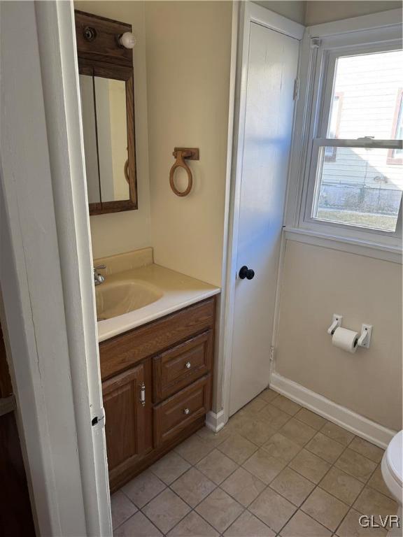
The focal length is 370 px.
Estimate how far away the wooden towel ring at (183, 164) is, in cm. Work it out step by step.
Edge pixels: (187, 147), (179, 197)
Physical span ≈ 23.4 cm
Span in pixels = sqrt((187 - 179)^2 + (197 - 147)^2) = 51 px
Depth = focal length * physical span / span in pixels = 370 * 23.4 / 51 = 169.8 cm
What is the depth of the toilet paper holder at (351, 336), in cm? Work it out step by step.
Edge pixels: (328, 328), (370, 341)
Physical span ≈ 22.7 cm
Span in pixels = sqrt((370 - 328)^2 + (341 - 328)^2) = 44 px
Depth = focal length * physical span / span in pixels = 370 * 22.7 / 44 = 190.9 cm
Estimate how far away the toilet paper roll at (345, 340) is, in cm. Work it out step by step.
Edge pixels: (331, 336), (356, 344)
Physical span ≈ 13.7 cm
Span in pixels = sqrt((356 - 331)^2 + (344 - 336)^2) = 26 px
Depth = focal length * physical span / span in pixels = 370 * 13.7 / 26 = 195.0 cm
